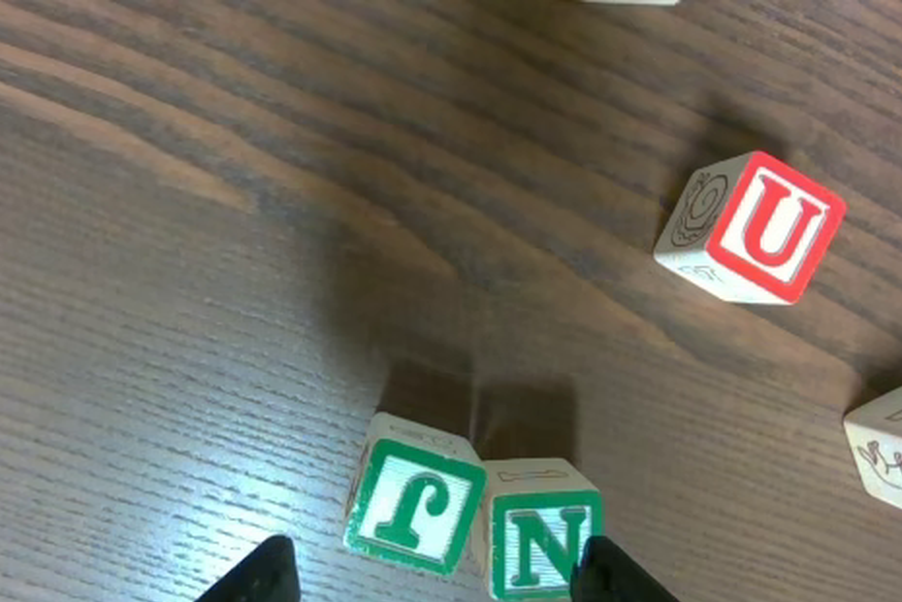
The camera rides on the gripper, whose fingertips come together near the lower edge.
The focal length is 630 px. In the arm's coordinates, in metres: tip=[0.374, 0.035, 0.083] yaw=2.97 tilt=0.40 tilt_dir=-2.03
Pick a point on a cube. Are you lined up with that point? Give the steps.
Cube: pixel (416, 494)
Going straight down, the gripper lands at: (396, 469)
Gap right in the image ≈ 0.005 m
Gap up in the image ≈ -0.007 m
Image right, in the arm's axes = (cos(yaw), sin(yaw)) = (cos(2.97), sin(2.97)) = (-0.985, 0.171)
Image up, in the arm's axes = (-sin(yaw), cos(yaw)) = (-0.171, -0.985)
Move = gap right · image right + gap up · image up = 0.005 · (-0.985, 0.171) + (-0.007) · (-0.171, -0.985) = (-0.004, 0.008) m
New position = tip + move = (0.374, 0.035) + (-0.004, 0.008) = (0.370, 0.043) m
Length of the move = √((-0.004)² + 0.008²) = 0.009 m
Lined up (within 0.02 m)? 0.009 < 0.02, so yes
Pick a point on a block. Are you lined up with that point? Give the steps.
Block: pixel (757, 220)
Going straight down, the gripper lands at: (396, 469)
Gap right in the image ≈ 0.092 m
Gap up in the image ≈ 0.063 m
Image right, in the arm's axes = (cos(yaw), sin(yaw)) = (cos(2.97), sin(2.97)) = (-0.985, 0.171)
Image up, in the arm's axes = (-sin(yaw), cos(yaw)) = (-0.171, -0.985)
Move = gap right · image right + gap up · image up = 0.092 · (-0.985, 0.171) + 0.063 · (-0.171, -0.985) = (-0.101, -0.046) m
New position = tip + move = (0.374, 0.035) + (-0.101, -0.046) = (0.273, -0.011) m
Length of the move = √((-0.101)² + (-0.046)²) = 0.111 m
Lined up (within 0.02 m)? 0.111 ≥ 0.02, so no
